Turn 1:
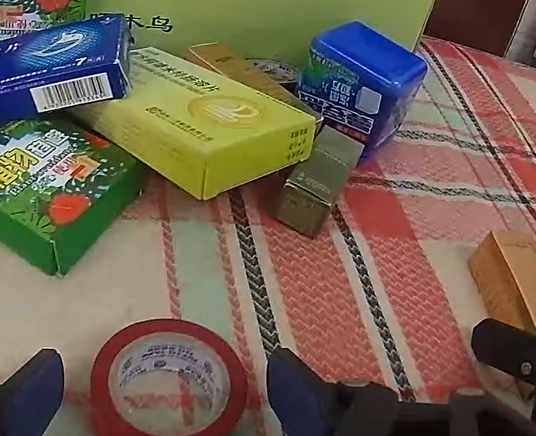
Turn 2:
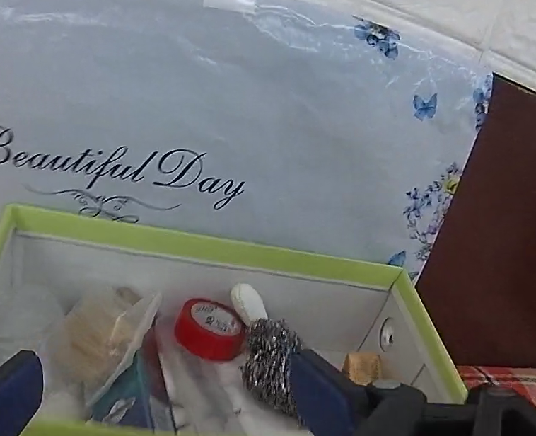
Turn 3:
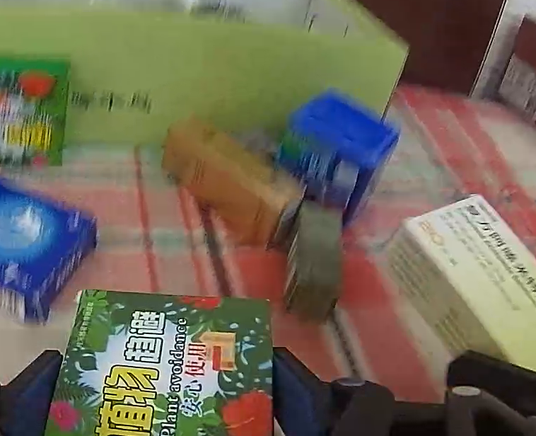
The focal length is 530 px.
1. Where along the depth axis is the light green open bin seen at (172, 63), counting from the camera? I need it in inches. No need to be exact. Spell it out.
eleven inches
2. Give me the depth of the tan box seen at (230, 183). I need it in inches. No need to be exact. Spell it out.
eleven inches
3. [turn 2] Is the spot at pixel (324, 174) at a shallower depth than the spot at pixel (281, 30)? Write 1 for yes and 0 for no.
0
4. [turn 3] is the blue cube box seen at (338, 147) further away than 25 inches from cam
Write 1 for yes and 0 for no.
0
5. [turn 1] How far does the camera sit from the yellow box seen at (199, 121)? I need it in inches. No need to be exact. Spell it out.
eight inches
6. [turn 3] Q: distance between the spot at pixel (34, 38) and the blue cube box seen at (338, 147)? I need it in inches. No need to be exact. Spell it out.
seven inches
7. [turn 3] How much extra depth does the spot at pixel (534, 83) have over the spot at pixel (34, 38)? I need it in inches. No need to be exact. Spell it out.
twelve inches
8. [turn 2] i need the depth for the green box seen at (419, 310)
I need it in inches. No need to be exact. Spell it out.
fourteen inches
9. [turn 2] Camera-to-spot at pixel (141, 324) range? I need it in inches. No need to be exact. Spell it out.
thirteen inches
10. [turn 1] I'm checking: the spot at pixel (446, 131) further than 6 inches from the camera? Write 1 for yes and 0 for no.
1
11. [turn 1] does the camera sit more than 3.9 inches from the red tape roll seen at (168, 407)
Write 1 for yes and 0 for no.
1
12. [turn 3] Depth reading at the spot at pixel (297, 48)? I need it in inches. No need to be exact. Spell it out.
twelve inches
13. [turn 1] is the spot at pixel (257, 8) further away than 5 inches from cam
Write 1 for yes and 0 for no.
1
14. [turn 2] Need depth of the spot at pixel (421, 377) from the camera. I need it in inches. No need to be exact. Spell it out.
thirteen inches
